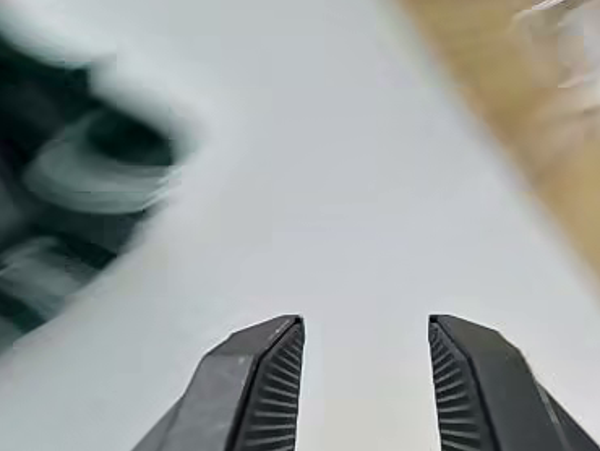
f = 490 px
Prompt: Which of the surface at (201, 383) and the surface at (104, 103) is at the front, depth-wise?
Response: surface at (201, 383)

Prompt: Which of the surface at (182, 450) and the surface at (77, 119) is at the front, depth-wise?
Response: surface at (182, 450)

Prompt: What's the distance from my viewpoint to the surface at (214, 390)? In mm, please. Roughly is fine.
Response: 68

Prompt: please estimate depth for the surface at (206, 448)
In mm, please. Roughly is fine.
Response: 60

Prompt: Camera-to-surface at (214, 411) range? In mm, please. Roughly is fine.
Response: 65

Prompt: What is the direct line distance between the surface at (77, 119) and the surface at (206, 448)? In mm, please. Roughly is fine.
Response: 122

